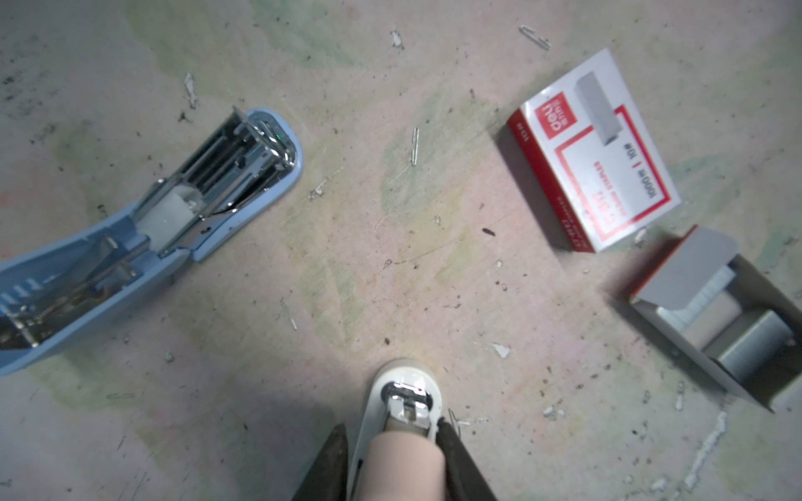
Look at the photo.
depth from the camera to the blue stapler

9.5 centimeters.

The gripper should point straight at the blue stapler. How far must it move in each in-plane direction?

Left by 10.7 centimeters, up by 4.2 centimeters.

